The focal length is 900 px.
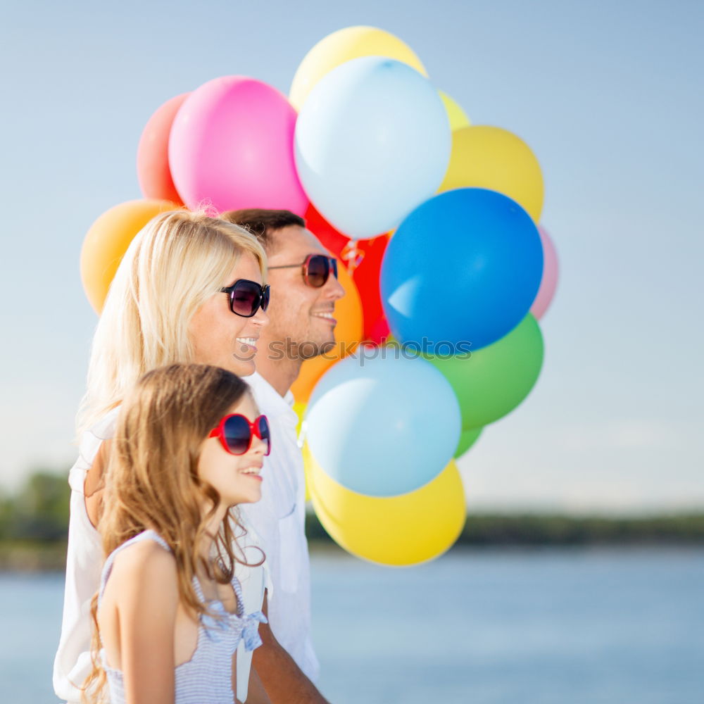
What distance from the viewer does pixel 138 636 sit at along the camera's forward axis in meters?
1.45

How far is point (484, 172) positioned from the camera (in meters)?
3.34

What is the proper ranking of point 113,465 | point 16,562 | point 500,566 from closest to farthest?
point 113,465 < point 16,562 < point 500,566

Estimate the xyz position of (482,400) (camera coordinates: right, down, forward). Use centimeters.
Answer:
(48, 18, 334)

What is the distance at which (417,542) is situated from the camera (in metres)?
3.20

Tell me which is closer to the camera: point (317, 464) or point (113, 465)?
point (113, 465)

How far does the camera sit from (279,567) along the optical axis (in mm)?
2471

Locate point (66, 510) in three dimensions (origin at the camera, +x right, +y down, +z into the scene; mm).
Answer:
(-10059, 5594, 31766)

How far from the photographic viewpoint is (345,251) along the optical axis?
3.47 metres

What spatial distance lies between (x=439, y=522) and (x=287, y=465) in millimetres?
900

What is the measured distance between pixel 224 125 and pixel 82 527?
1.66 meters

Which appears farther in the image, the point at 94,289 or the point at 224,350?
the point at 94,289

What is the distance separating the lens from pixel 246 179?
3.06m

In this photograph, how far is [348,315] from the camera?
10.4 ft

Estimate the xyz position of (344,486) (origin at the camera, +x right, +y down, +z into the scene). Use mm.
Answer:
(-25, 453, 3027)

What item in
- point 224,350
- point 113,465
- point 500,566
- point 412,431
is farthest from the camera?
point 500,566

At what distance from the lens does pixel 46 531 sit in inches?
1268

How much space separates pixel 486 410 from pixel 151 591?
210cm

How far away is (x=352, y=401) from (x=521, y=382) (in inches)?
31.7

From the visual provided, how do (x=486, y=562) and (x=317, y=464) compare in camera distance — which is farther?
(x=486, y=562)

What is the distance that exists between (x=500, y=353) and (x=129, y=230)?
139 centimetres

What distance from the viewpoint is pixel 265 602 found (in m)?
2.17

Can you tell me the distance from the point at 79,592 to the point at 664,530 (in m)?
41.0
